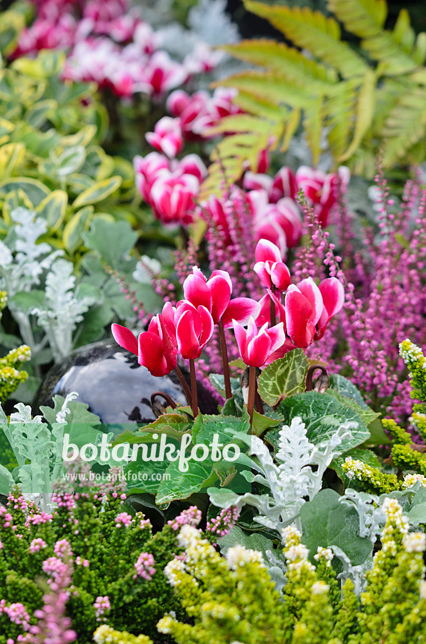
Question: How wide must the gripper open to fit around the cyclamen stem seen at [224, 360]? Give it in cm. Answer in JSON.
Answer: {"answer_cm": 0.3}

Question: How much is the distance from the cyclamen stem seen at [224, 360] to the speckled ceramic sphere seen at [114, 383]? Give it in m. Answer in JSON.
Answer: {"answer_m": 0.103}

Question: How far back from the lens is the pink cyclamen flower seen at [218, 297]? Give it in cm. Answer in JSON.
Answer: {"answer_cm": 51.1}

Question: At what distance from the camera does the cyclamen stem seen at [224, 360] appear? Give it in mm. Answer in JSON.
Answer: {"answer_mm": 538}

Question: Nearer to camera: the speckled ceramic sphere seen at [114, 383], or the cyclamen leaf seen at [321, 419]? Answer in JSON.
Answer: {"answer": "cyclamen leaf"}

